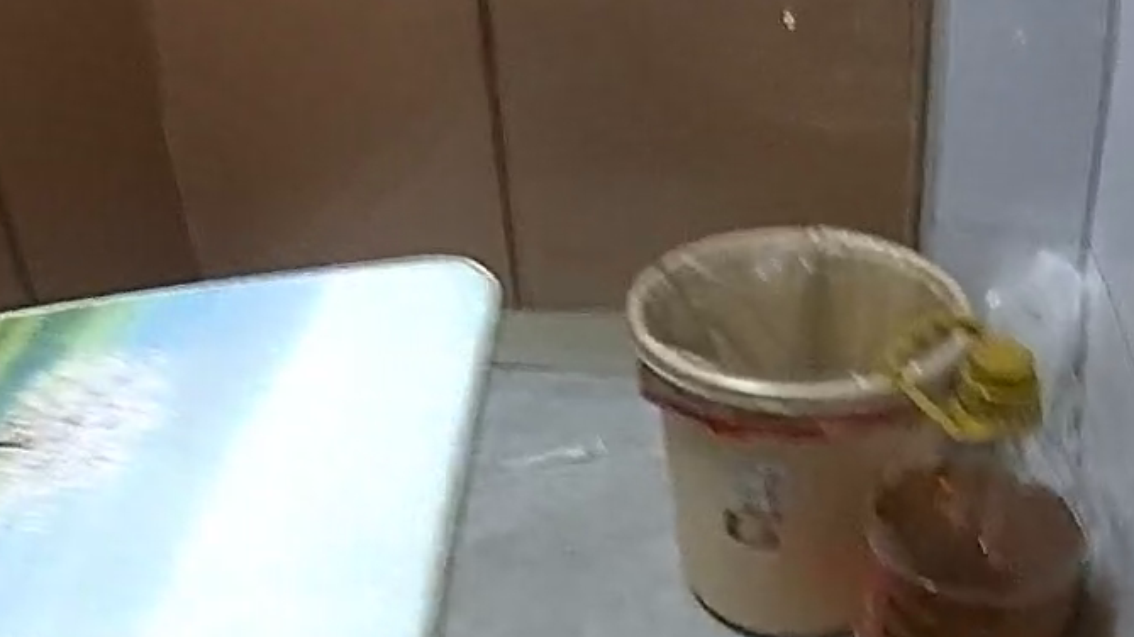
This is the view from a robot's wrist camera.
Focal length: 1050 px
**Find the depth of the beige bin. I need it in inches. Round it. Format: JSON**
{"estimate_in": 37}

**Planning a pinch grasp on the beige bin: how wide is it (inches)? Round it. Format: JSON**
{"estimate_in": 8}

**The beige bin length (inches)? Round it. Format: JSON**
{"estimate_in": 13}

